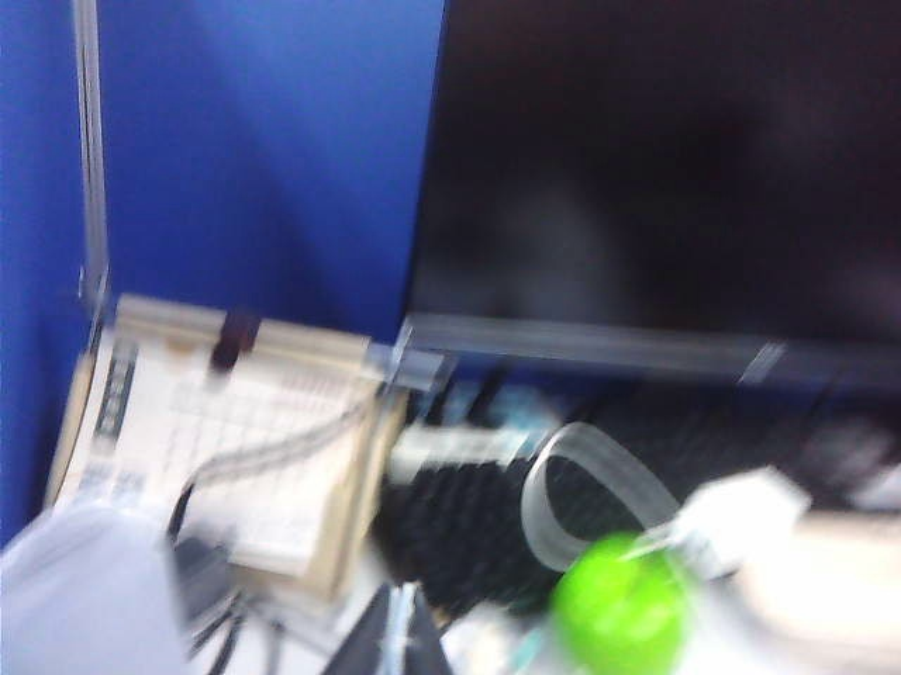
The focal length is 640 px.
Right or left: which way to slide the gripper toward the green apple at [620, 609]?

right

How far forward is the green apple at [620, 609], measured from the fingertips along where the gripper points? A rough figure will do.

7 in

